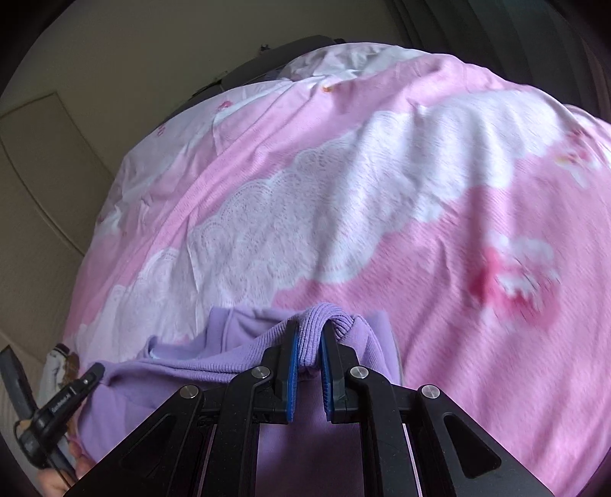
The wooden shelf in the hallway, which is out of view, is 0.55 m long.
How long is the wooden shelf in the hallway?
The wooden shelf in the hallway is 0.55 m long.
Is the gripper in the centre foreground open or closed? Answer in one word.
Closed
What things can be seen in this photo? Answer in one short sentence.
There is a black gripper, a lilac garment, pink and white floral bedding, a pale padded surface, dark hanging fabric, and part of a hand with a black device.
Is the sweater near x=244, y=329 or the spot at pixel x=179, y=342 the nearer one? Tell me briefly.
Looks like the sweater near x=244, y=329.
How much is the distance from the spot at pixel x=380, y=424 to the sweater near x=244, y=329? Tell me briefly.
~139 mm
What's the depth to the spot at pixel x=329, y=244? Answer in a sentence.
It's roughly 177 mm from the lens.
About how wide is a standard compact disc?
A standard compact disc is about 12 cm across.
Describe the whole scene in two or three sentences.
A black gripper with blue-lined fingers is pinching the ribbed edge of a lilac garment. Behind it is a large spread of pink and white bedding with a lace-like pattern and flowers. A pale padded surface is on the left, and part of a hand and another black device show at the lower left.
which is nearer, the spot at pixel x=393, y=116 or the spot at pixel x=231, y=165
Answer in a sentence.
Pretty sure it's the spot at pixel x=393, y=116.
